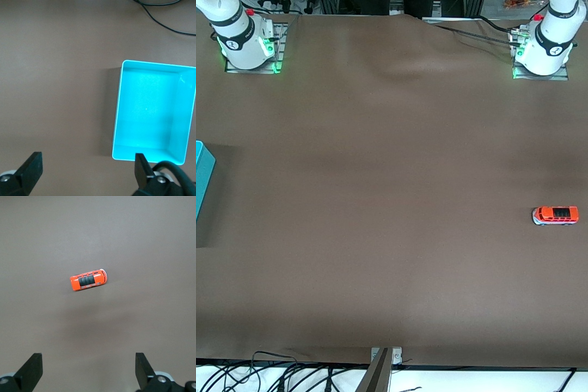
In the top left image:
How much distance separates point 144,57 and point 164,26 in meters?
0.133

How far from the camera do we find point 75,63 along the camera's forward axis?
22.88 inches

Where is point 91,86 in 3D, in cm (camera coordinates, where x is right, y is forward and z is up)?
(-2.3, 58.8, 4.3)

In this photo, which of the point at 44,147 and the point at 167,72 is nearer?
the point at 167,72

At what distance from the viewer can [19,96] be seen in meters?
0.595

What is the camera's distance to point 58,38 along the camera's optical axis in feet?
1.882

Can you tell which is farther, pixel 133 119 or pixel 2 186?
pixel 133 119

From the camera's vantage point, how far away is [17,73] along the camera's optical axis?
0.588 meters

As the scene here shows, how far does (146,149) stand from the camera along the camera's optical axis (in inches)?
23.35

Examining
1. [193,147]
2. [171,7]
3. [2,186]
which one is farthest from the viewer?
[193,147]

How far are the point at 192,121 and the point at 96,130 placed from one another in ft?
1.221

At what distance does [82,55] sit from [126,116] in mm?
277

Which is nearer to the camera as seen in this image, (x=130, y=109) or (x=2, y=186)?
(x=2, y=186)

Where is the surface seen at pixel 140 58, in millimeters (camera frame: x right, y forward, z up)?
(156, 576, 146)

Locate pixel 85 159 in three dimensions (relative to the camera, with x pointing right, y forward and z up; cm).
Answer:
(-4.7, 61.4, -23.8)

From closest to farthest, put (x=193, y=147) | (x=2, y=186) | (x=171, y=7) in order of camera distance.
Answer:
(x=2, y=186)
(x=171, y=7)
(x=193, y=147)

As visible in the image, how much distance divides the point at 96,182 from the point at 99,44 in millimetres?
531

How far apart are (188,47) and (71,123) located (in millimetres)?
515

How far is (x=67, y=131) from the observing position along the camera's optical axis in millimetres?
605

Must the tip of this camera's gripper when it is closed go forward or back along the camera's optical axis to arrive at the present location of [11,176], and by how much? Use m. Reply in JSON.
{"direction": "back", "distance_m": 0.052}

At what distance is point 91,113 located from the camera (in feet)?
1.960

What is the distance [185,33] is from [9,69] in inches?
25.89

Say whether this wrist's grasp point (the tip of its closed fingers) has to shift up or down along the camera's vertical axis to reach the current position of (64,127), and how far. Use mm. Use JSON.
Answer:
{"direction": "down", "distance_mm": 51}

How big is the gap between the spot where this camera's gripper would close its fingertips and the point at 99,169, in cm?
50.5

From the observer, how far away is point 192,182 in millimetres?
97

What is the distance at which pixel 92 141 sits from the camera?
60.7cm

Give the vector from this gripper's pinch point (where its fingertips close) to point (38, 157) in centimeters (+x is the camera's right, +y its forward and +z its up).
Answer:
(-4.5, -2.2, 0.7)
